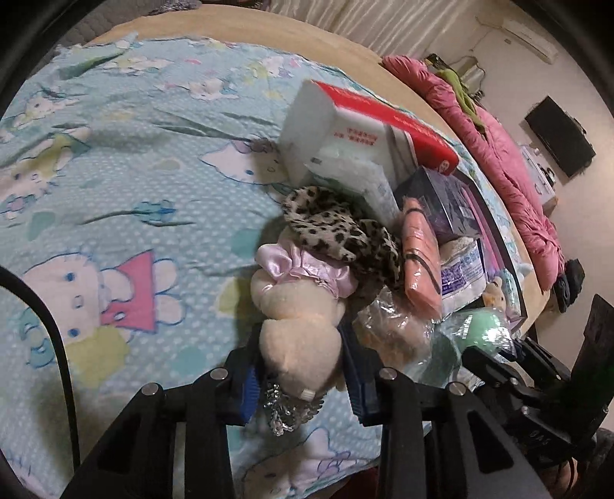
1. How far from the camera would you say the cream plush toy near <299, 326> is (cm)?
9.4 cm
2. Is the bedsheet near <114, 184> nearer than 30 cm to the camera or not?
yes
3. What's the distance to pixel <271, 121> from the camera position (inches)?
8.6 in
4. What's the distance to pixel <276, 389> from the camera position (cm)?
8.6 cm
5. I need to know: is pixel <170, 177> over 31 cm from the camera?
no
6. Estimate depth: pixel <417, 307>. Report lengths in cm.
12.5 cm
